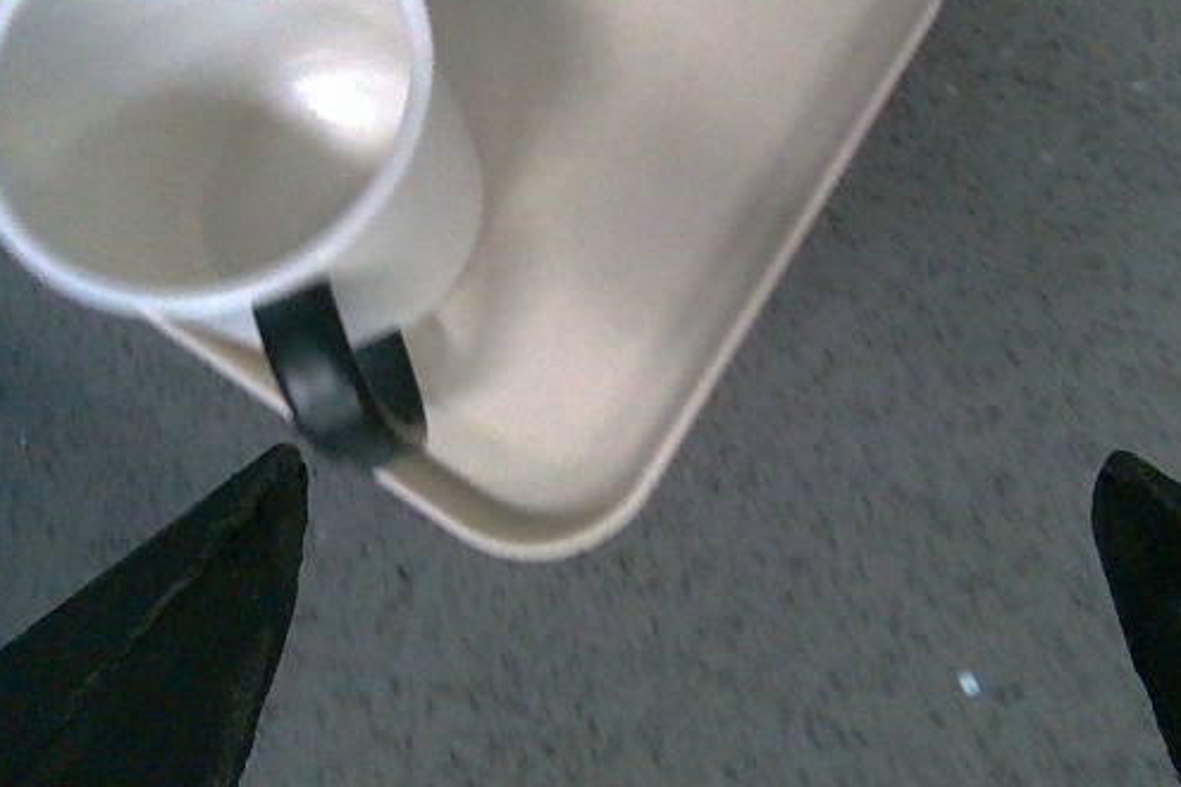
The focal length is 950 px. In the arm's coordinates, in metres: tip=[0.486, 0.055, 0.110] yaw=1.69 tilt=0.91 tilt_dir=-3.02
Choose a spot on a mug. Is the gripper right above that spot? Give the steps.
Mug: at (218, 134)
Going straight down, the gripper lands at: (647, 574)
Gap right in the image ≈ -0.122 m
Gap up in the image ≈ 0.115 m
Image right, in the arm's axes = (cos(yaw), sin(yaw)) = (cos(1.69), sin(1.69)) = (-0.119, 0.993)
Image up, in the arm's axes = (-sin(yaw), cos(yaw)) = (-0.993, -0.119)
Move = gap right × image right + gap up × image up = -0.122 × (-0.119, 0.993) + 0.115 × (-0.993, -0.119) = (-0.100, -0.135) m
Target = tip + move = (0.486, 0.055) + (-0.100, -0.135) = (0.386, -0.080) m
Length of the move = √((-0.100)² + (-0.135)²) = 0.168 m
Lined up (within 0.02 m)? 0.168 ≥ 0.02, so no
